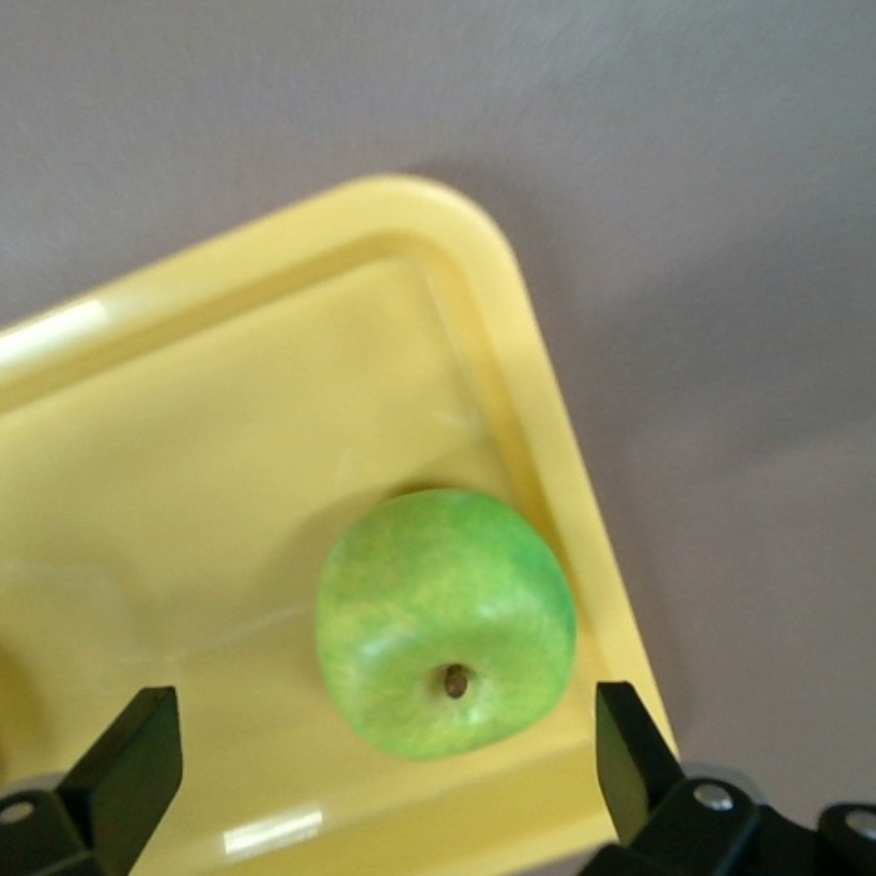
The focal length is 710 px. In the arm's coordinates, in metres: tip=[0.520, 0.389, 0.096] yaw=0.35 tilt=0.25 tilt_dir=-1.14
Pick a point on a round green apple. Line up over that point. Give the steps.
Round green apple: at (444, 601)
Going straight down, the gripper lands at: (391, 625)
Error right in the image ≈ 0.015 m
Error up in the image ≈ 0.006 m
Image right, in the arm's axes = (cos(yaw), sin(yaw)) = (cos(0.35), sin(0.35)) = (0.939, 0.343)
Image up, in the arm's axes = (-sin(yaw), cos(yaw)) = (-0.343, 0.939)
Move = error right × image right + error up × image up = 0.015 × (0.939, 0.343) + 0.006 × (-0.343, 0.939) = (0.012, 0.011) m
Goal = tip + move = (0.520, 0.389) + (0.012, 0.011) = (0.532, 0.400) m
Length of the move = √(0.012² + 0.011²) = 0.016 m
Lined up before moving (within 0.02 m)? 0.016 < 0.02, so yes
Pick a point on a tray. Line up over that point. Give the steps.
Tray: at (99, 500)
Going straight down, the gripper lands at: (391, 625)
Error right in the image ≈ -0.102 m
Error up in the image ≈ 0.009 m
Image right, in the arm's axes = (cos(yaw), sin(yaw)) = (cos(0.35), sin(0.35)) = (0.939, 0.343)
Image up, in the arm's axes = (-sin(yaw), cos(yaw)) = (-0.343, 0.939)
Move = error right × image right + error up × image up = -0.102 × (0.939, 0.343) + 0.009 × (-0.343, 0.939) = (-0.099, -0.027) m
Goal = tip + move = (0.520, 0.389) + (-0.099, -0.027) = (0.421, 0.362) m
Length of the move = √((-0.099)² + (-0.027)²) = 0.103 m
Lined up before moving (within 0.02 m)? 0.103 ≥ 0.02, so no
